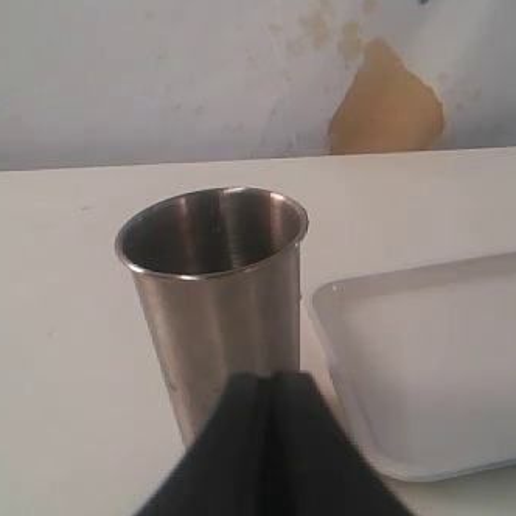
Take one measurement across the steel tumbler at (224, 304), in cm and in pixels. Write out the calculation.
Physical span ≈ 7.0 cm
Endpoints: (149, 331), (298, 278)
Span in the image = √((298 − 149)² + (331 − 278)²) = 158 px
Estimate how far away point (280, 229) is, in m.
0.352
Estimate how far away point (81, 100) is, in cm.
72.3
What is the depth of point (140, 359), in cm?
44.5
